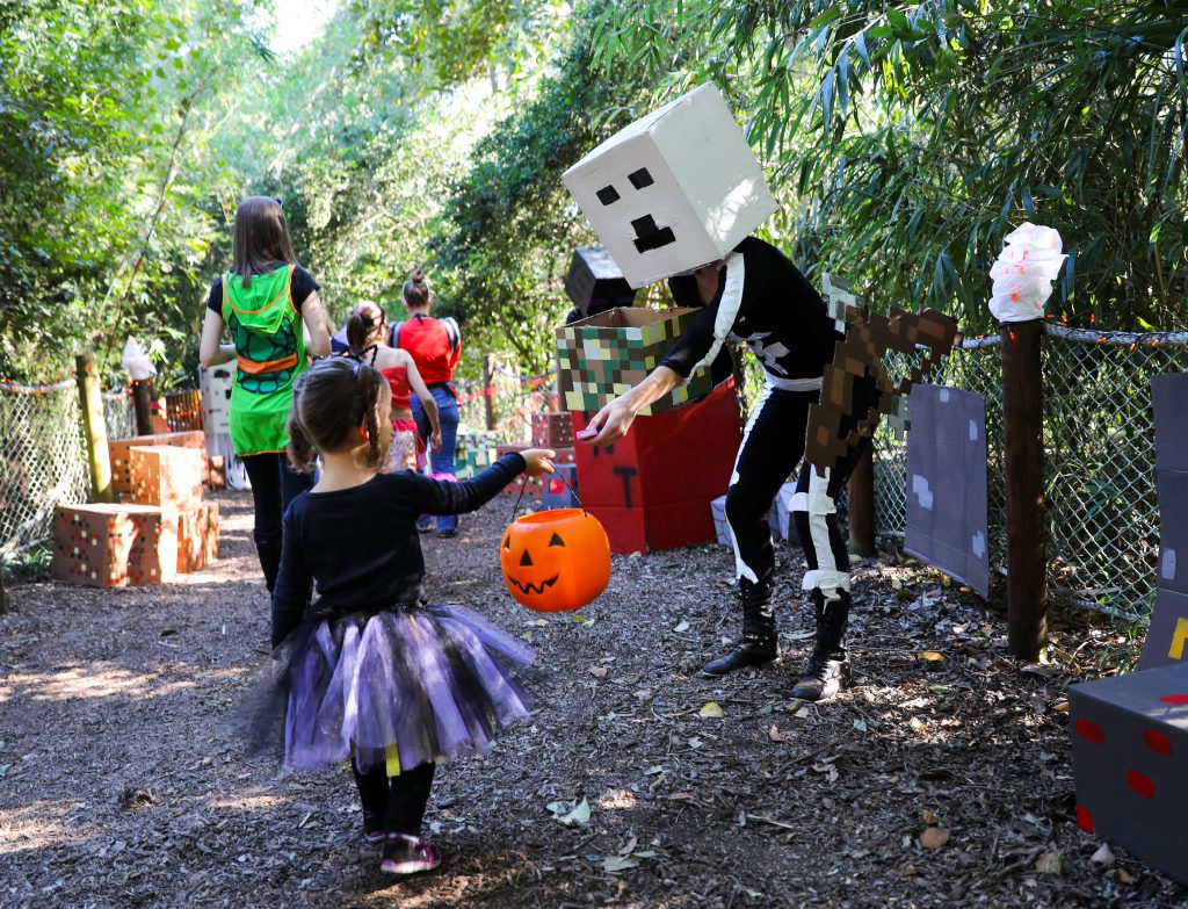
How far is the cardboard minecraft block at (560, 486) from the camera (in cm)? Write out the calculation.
Edge pixels: (560, 463), (560, 508)
True span ≈ 31.4 cm
Apparent span = 508 - 463 = 45 px
Focal length ≈ 1060 px
Distance = focal length * true span / apparent span = 1060 * 31.4 / 45 = 739.6 cm
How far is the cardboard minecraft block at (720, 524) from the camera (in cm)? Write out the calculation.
Edge pixels: (718, 497), (724, 547)
True span ≈ 29.8 cm
Apparent span = sqrt((724 - 718)^2 + (547 - 497)^2) = 50 px
Distance = focal length * true span / apparent span = 1060 * 29.8 / 50 = 631.8 cm
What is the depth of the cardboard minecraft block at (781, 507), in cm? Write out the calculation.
Edge pixels: (785, 482), (785, 541)
True span ≈ 33.2 cm
Apparent span = 541 - 482 = 59 px
Distance = focal length * true span / apparent span = 1060 * 33.2 / 59 = 596.5 cm
